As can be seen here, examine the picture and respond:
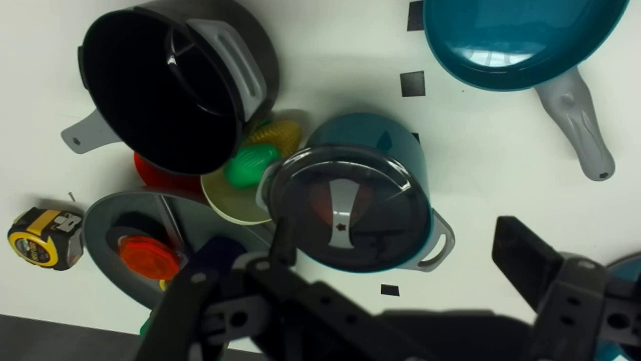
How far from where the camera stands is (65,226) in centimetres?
42.5

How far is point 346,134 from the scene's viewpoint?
0.261 m

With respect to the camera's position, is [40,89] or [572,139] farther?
[40,89]

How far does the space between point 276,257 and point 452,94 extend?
0.222m

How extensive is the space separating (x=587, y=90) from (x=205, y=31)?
9.78 inches

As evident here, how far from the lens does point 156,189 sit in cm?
34.0

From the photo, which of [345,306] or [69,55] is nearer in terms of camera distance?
[345,306]

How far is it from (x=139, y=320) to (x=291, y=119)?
0.448m

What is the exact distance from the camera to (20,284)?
0.576m

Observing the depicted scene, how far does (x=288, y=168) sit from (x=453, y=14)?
0.153 m

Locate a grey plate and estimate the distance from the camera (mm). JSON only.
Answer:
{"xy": [112, 265], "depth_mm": 449}

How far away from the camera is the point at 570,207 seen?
1.071 ft

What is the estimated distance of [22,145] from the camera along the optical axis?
0.403 m

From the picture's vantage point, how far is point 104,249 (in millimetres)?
432

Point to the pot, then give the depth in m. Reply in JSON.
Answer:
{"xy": [368, 130], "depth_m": 0.270}

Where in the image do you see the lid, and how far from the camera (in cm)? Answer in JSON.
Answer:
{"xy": [388, 210], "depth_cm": 24.8}

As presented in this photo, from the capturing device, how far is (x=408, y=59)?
277 millimetres

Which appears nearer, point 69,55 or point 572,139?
point 572,139

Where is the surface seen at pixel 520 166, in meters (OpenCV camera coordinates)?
(0.168, -0.012, 0.312)

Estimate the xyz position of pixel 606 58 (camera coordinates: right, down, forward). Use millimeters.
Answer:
(196, -84, 254)
